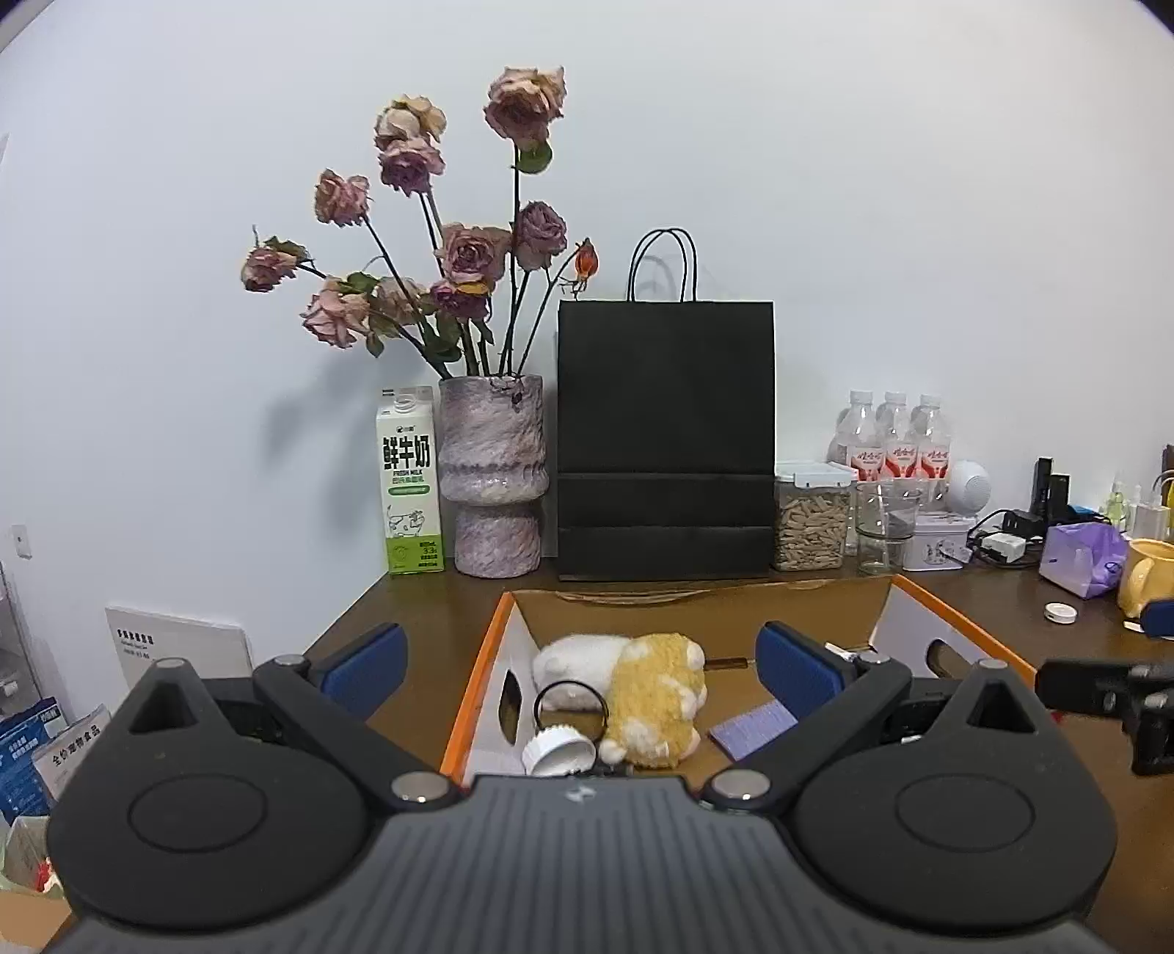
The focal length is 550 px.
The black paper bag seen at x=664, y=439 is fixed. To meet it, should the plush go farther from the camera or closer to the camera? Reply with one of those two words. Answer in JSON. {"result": "farther"}
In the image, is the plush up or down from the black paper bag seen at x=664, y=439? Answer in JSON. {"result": "down"}
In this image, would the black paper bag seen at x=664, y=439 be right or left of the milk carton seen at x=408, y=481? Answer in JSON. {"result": "right"}
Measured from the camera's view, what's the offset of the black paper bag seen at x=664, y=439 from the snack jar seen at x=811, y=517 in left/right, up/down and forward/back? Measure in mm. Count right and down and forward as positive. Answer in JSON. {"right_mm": -187, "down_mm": -91, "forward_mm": -10}
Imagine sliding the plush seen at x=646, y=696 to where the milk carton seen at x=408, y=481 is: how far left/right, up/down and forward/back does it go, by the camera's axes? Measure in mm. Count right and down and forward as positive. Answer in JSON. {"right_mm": -252, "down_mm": -131, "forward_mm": 350}
